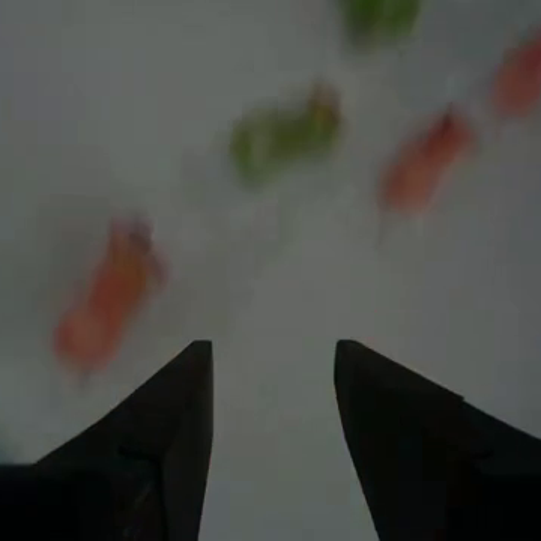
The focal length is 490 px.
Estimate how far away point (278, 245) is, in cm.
20.4
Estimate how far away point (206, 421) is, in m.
0.092
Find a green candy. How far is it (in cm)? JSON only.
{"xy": [281, 137], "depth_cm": 19.5}
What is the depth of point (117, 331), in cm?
18.8
